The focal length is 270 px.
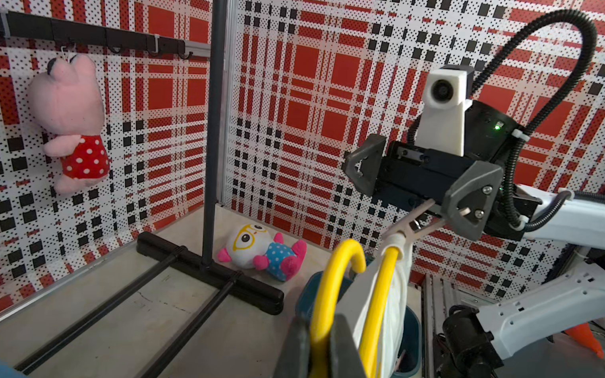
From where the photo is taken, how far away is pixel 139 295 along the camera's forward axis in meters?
0.58

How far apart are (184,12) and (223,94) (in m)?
0.23

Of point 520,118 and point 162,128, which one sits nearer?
point 520,118

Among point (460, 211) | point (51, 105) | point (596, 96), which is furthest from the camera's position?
point (596, 96)

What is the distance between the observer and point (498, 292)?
72.2 cm

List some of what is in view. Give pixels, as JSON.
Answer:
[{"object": "beige clothespin", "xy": [410, 225]}]

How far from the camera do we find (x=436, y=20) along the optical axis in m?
0.58

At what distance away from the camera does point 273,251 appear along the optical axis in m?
0.66

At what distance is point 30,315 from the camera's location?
0.51m

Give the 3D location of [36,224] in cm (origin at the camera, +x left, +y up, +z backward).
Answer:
(50.8, -6.3, -54.5)

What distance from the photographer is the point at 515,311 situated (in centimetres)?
42.2

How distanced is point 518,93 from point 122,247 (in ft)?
3.30

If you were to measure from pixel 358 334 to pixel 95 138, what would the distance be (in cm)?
54.0

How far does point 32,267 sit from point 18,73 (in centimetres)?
35.4

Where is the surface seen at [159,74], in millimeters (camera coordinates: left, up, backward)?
(338, 257, -648)

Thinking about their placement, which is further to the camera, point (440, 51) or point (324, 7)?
point (324, 7)

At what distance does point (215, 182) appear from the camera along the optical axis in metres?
0.56

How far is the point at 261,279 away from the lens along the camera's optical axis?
666 millimetres
